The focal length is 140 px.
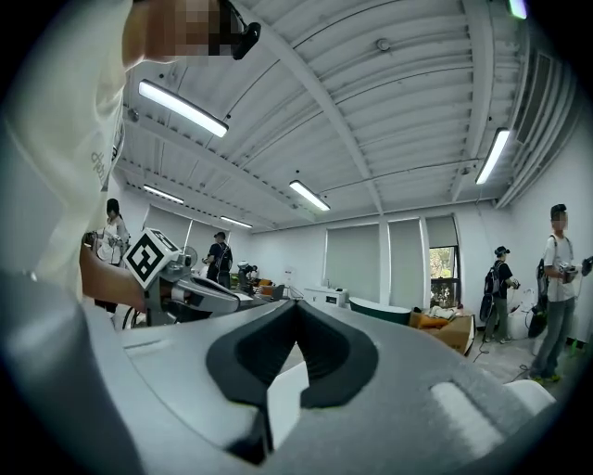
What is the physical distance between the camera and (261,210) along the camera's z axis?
4093 millimetres

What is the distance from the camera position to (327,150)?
1.798 meters

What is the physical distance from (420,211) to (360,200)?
4.772ft

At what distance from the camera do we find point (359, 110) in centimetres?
115.8

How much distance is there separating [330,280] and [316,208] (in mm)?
1960

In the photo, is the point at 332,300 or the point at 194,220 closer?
the point at 332,300

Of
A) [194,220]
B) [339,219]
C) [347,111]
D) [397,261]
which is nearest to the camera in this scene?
[347,111]

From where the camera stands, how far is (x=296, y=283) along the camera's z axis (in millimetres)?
4141

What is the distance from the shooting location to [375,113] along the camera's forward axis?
3.734 feet

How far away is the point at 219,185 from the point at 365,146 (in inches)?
118.81

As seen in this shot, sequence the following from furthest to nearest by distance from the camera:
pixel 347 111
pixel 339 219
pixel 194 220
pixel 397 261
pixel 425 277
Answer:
pixel 194 220 → pixel 339 219 → pixel 397 261 → pixel 425 277 → pixel 347 111

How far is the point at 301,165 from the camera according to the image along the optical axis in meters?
2.153

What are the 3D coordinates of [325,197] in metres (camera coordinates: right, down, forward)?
(0.627, -0.859, 3.034)

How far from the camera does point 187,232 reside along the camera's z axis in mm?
4355

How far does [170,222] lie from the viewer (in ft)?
12.804

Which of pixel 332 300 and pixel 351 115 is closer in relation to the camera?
pixel 351 115

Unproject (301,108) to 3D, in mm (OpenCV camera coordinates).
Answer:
(44, -1399, 1223)

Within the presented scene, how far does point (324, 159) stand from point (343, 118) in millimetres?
724

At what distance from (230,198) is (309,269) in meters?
2.978

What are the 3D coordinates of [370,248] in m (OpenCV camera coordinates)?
(1.785, 0.311, 3.214)

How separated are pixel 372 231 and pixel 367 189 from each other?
1193 millimetres

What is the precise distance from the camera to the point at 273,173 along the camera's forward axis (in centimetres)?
241.9

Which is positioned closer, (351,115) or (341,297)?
(351,115)
